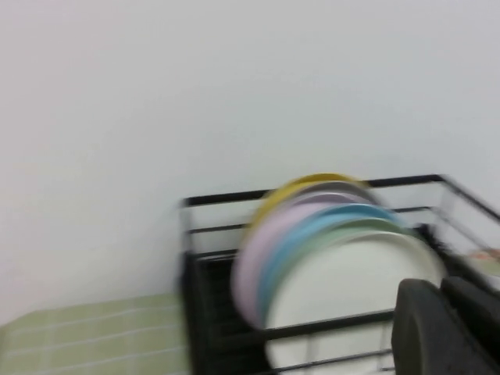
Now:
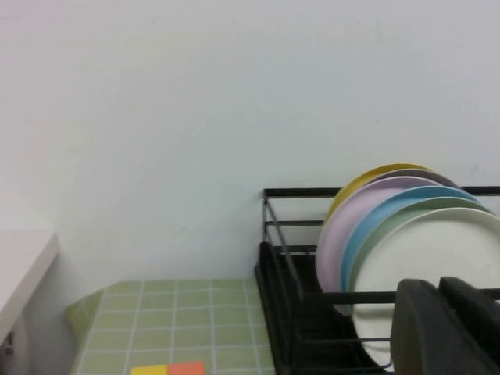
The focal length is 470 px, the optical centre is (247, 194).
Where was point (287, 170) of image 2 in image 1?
[204, 178]
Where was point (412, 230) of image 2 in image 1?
[332, 251]
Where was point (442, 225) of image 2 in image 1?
[361, 244]
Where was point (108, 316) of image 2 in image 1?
[14, 358]
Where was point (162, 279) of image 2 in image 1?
[76, 302]
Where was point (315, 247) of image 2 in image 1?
[239, 251]
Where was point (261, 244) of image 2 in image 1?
[182, 254]
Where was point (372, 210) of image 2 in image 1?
[291, 232]
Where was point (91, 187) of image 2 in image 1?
out of view
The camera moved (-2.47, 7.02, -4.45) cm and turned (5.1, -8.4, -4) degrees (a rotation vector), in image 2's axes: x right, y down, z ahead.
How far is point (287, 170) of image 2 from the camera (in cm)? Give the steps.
Match in image 1: (204, 178)
Lens distortion: small
Without the rotation = (204, 178) rotated by (-5.1, 8.4, 4) degrees = (273, 219)
Parallax in y = 219 - 170 = 49 px
Pixels from centre = 219 - 194 = 25 px
Depth = (focal length * move down - pixels from centre * move ahead) / parallax = (470 * 7.02 - 25 * (-4.45)) / 49 = (3299.4 - (-111.25)) / 49 = 3410.65 / 49 = 69.6 cm
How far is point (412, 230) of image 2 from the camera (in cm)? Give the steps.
Match in image 1: (332, 251)
Lens distortion: small
Without the rotation = (332, 251) rotated by (-5.1, 8.4, 4) degrees = (402, 306)
Parallax in y = 306 - 230 = 76 px
Pixels from centre = 306 - 194 = 112 px
Depth = (focal length * move down - pixels from centre * move ahead) / parallax = (470 * 7.02 - 112 * (-4.45)) / 76 = (3299.4 - (-498.4)) / 76 = 3797.8 / 76 = 50.0 cm
